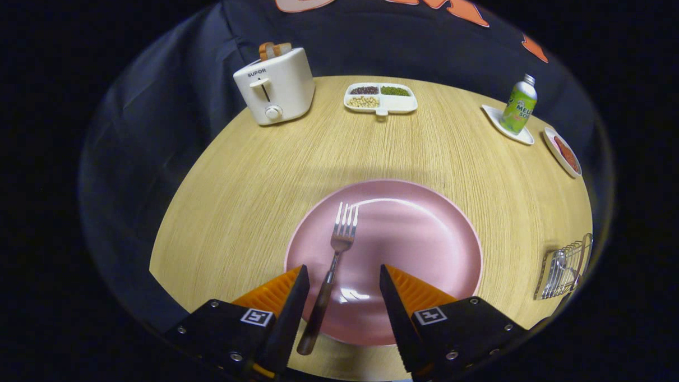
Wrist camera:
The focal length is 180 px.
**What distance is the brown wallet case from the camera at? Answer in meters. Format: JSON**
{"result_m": null}

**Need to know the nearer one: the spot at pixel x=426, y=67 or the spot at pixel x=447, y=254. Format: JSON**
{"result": "spot at pixel x=447, y=254"}

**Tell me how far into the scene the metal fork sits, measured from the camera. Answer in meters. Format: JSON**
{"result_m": 0.164}

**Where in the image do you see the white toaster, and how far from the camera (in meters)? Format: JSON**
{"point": [275, 87], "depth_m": 0.276}

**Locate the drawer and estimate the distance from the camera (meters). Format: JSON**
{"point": null, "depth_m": null}

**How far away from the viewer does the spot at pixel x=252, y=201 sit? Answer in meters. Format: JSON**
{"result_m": 0.261}

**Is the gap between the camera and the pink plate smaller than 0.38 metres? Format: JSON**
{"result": true}

